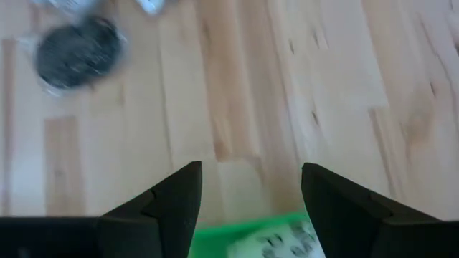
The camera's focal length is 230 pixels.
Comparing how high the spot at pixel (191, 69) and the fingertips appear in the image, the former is higher.
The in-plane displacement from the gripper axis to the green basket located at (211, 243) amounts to 28 mm left and 118 mm down.
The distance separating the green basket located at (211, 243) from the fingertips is 139 mm.
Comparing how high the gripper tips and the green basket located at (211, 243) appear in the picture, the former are higher.
